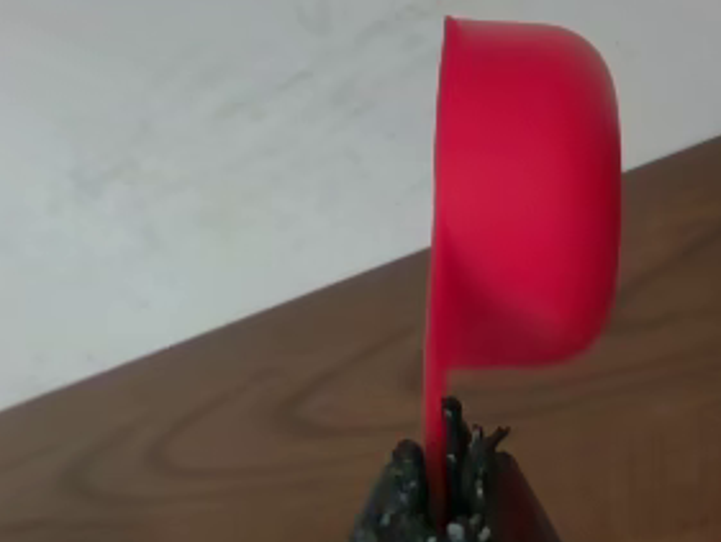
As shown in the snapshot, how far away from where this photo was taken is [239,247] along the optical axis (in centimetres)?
56.3

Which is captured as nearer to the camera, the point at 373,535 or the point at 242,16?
the point at 373,535

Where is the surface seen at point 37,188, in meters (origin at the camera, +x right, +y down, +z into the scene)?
(-0.210, -0.055, 0.562)

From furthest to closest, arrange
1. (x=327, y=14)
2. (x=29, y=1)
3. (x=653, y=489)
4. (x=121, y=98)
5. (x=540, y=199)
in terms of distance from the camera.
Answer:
(x=121, y=98), (x=29, y=1), (x=327, y=14), (x=653, y=489), (x=540, y=199)

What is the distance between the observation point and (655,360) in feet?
1.19

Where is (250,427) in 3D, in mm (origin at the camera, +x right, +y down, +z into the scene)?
(-65, 94, 515)

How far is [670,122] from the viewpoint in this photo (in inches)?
17.27

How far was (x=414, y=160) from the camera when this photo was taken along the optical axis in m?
0.49

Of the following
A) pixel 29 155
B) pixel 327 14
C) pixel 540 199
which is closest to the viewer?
pixel 540 199

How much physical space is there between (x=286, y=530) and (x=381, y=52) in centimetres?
25.4

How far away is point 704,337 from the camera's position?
353 millimetres

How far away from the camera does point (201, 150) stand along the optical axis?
51.2 centimetres

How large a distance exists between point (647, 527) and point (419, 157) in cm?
25.0

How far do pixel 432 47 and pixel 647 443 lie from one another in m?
0.23

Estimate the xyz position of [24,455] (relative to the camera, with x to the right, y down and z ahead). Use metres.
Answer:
(-0.259, 0.143, 0.675)

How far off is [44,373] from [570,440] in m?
0.49

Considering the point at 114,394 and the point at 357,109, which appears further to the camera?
the point at 114,394

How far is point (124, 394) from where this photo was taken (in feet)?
2.12

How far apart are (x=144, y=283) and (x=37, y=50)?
0.18 metres

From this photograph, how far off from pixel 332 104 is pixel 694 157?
0.20 meters

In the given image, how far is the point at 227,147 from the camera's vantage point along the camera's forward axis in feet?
1.66

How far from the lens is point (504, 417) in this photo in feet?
1.29
